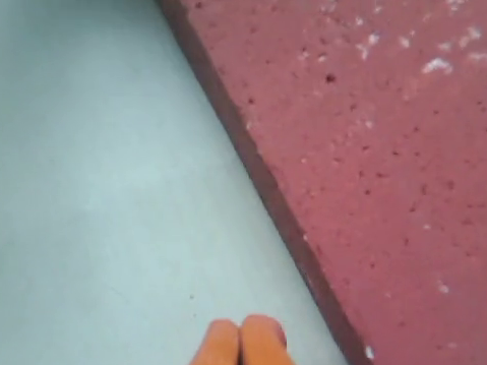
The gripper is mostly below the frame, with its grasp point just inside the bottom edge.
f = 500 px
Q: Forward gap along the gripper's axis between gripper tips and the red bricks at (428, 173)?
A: 0.027 m
